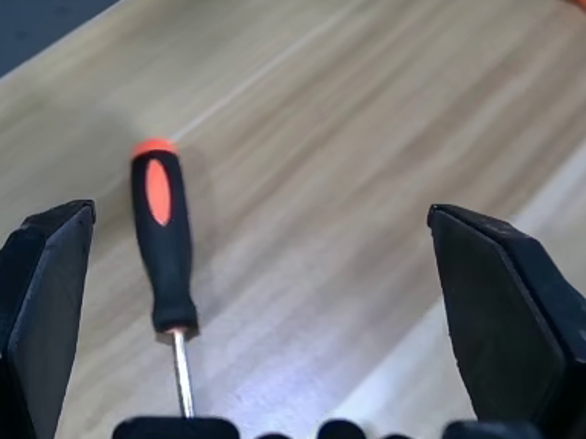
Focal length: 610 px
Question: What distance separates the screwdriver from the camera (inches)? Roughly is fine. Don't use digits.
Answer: nine inches

